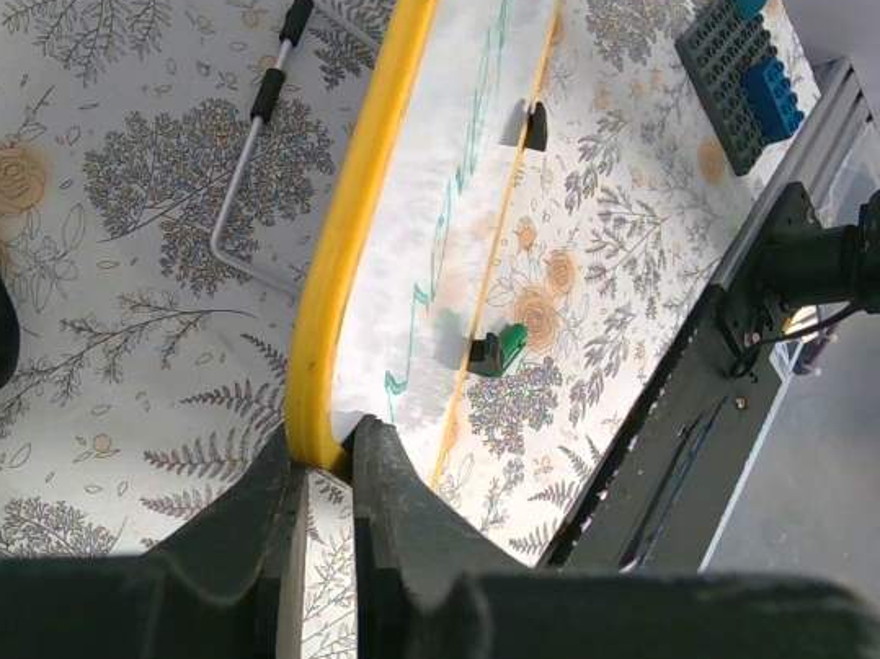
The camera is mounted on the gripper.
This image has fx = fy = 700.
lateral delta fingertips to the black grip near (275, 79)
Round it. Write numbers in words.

Left: three centimetres

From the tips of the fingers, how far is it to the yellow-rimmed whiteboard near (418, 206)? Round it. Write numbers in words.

Six centimetres

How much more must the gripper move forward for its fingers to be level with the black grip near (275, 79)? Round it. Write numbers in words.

Twenty-five centimetres

